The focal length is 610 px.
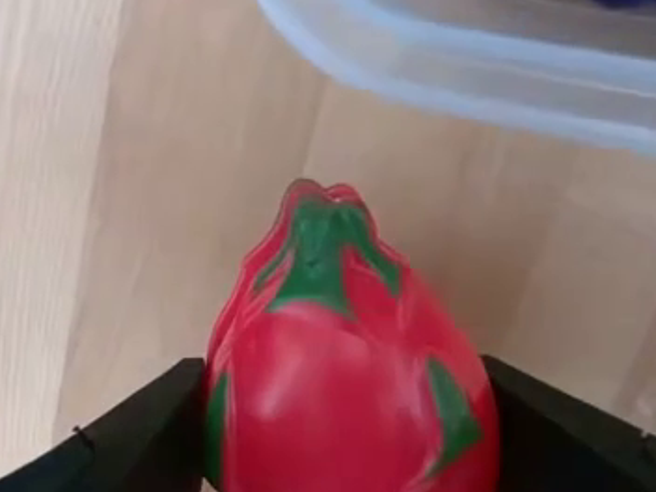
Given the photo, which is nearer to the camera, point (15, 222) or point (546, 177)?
point (546, 177)

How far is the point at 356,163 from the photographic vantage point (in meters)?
0.118

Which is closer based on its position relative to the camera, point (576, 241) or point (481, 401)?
point (481, 401)

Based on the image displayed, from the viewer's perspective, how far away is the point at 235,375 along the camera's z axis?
8.4 cm

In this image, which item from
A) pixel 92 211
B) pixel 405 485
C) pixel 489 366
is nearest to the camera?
pixel 405 485

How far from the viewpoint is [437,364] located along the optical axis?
0.275 feet

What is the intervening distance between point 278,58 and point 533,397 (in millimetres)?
77

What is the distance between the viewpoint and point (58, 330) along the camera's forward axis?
14.3 centimetres

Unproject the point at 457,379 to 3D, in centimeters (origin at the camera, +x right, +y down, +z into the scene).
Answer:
(1.8, 1.9, 8.5)

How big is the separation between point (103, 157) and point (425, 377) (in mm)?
89

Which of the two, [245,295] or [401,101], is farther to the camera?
[401,101]

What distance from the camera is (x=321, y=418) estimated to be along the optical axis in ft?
0.256

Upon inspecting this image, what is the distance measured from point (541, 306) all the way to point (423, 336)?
0.038 m

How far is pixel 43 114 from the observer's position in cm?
13.5

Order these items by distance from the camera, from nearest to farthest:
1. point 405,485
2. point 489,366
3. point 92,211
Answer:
1. point 405,485
2. point 489,366
3. point 92,211

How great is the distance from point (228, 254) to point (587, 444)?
79mm

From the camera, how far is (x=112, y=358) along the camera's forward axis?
0.140m

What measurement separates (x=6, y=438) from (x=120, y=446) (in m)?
0.109

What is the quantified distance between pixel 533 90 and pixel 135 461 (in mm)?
88

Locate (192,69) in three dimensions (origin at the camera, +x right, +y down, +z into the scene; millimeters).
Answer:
(-28, -36, 124)

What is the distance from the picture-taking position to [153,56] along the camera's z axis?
0.126 metres

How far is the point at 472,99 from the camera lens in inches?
4.37

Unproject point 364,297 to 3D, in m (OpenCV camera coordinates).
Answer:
(0.005, 0.007, 0.084)
